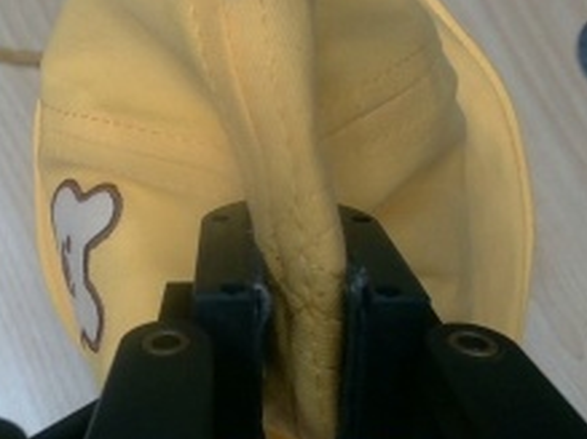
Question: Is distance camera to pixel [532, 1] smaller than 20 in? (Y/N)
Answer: Y

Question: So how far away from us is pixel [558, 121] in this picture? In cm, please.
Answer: About 31.8 cm.

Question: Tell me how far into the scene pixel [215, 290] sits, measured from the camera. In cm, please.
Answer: Close to 7.7 cm.

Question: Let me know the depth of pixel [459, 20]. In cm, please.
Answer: The camera is 31.5 cm from pixel [459, 20].

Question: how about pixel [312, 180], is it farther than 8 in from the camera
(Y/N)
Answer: N

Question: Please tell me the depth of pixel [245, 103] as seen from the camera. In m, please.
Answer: Maybe 0.087 m.

